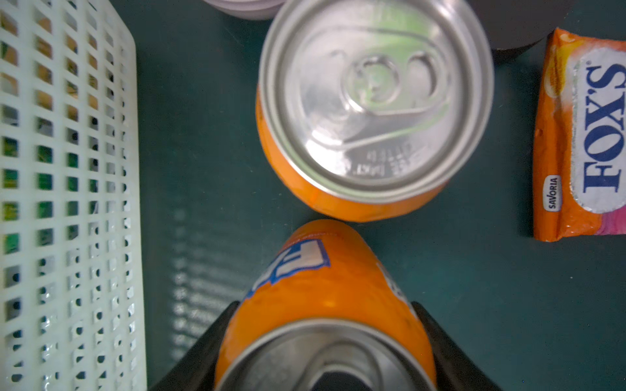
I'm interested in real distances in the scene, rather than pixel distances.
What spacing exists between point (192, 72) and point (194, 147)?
5.7 cm

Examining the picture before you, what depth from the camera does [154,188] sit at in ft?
0.566

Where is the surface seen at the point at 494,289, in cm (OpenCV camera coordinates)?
(13.6, 7.0, 16.9)

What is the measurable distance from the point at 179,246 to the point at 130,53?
0.462ft

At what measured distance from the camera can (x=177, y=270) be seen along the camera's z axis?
170mm

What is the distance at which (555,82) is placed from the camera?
0.507ft

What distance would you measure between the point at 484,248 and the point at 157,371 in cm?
26.5

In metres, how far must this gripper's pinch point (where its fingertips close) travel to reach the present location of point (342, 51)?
0.093

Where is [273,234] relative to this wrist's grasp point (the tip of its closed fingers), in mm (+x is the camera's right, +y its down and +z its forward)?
(-35, -19, 76)

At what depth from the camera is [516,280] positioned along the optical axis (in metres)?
0.169

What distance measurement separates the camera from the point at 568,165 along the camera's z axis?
150 millimetres

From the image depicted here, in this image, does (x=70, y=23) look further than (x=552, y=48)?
No

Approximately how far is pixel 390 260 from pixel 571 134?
0.146m

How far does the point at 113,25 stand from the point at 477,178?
28.0 centimetres

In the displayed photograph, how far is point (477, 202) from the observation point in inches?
6.73

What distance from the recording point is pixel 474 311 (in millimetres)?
168

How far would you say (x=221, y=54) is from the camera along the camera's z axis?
0.176 meters

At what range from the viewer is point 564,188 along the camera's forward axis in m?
0.151

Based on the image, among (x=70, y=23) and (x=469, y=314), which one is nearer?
(x=70, y=23)

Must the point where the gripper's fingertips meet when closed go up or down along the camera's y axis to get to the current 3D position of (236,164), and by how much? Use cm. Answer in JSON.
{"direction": "up", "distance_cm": 7.1}

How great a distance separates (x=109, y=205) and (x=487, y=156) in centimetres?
27.2

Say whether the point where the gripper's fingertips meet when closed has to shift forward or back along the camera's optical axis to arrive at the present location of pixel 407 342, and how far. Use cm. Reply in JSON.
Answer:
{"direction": "back", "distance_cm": 3.6}

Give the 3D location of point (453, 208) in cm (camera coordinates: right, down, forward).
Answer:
(10.5, 1.2, 17.1)

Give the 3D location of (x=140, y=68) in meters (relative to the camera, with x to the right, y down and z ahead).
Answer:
(-0.143, -0.093, 0.176)
